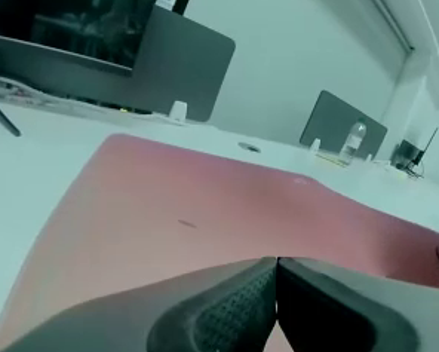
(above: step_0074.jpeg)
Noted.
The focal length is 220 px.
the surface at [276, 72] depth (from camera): 0.933 meters
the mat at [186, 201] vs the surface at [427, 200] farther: the surface at [427, 200]
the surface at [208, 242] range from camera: 0.229 meters
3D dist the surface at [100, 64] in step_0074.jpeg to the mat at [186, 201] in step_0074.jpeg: 0.257 meters
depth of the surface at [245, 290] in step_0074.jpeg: 0.086 meters
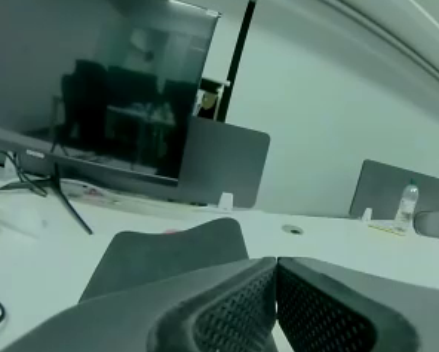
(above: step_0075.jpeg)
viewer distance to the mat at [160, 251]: 0.404 meters
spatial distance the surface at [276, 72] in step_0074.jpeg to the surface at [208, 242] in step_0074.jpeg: 0.929 meters
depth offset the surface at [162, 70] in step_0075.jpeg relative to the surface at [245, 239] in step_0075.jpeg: -0.113 meters
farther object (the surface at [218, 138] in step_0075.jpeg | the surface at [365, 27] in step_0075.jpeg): the surface at [365, 27] in step_0075.jpeg
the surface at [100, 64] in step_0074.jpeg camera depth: 0.325 meters
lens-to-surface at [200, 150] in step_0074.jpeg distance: 0.467 meters
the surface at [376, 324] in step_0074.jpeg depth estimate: 0.049 meters
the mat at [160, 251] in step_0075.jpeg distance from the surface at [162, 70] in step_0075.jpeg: 0.334 meters
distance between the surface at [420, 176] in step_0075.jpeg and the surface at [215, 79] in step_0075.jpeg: 1.062 meters
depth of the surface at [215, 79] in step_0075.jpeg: 0.847 meters
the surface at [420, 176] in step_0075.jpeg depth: 0.808 meters
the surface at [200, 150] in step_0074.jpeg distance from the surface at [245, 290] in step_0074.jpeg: 0.396 meters
